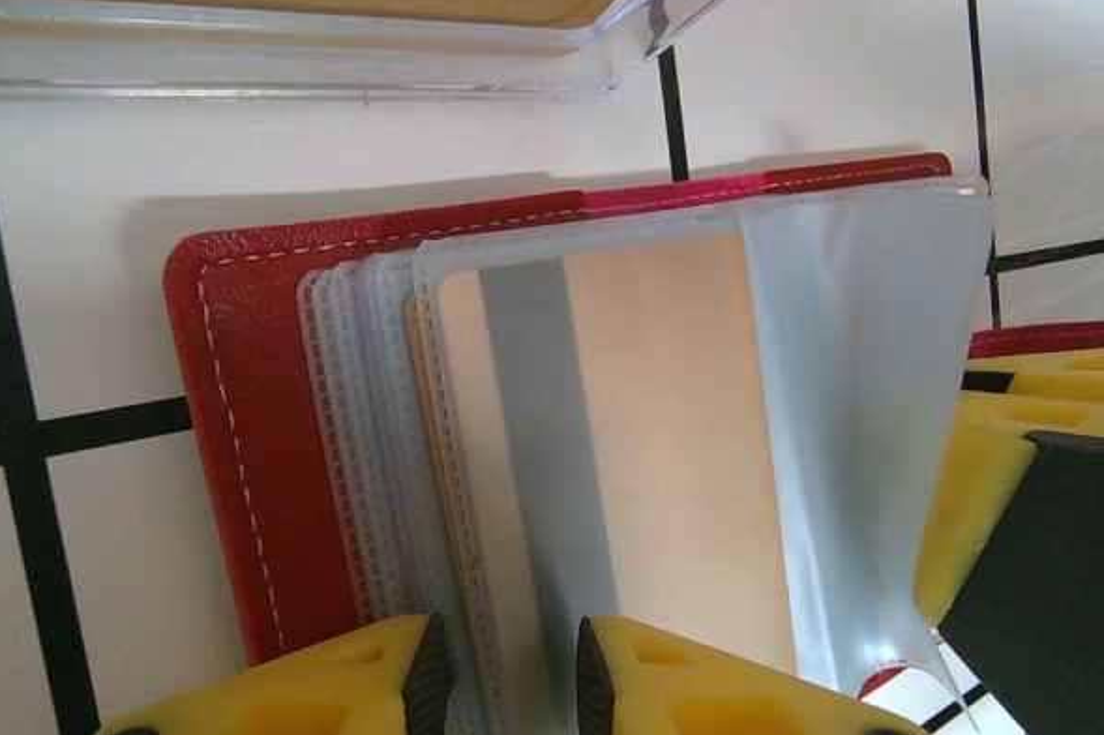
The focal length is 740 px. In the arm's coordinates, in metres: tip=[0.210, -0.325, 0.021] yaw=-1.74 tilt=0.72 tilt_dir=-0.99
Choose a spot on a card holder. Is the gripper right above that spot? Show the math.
Card holder: at (242, 450)
Spot straight below the gripper: (511, 649)
Offset right in the picture ≈ -0.032 m
Offset up in the picture ≈ 0.026 m
Picture right, in the arm's axes = (cos(yaw), sin(yaw)) = (cos(-1.74), sin(-1.74)) = (-0.168, -0.986)
Picture up, in the arm's axes = (-sin(yaw), cos(yaw)) = (0.986, -0.168)
Move = offset right · picture right + offset up · picture up = -0.032 · (-0.168, -0.986) + 0.026 · (0.986, -0.168) = (0.031, 0.027) m
Target = tip + move = (0.210, -0.325) + (0.031, 0.027) = (0.241, -0.298) m
Length of the move = √(0.031² + 0.027²) = 0.041 m
Lined up (within 0.02 m)? 0.041 ≥ 0.02, so no
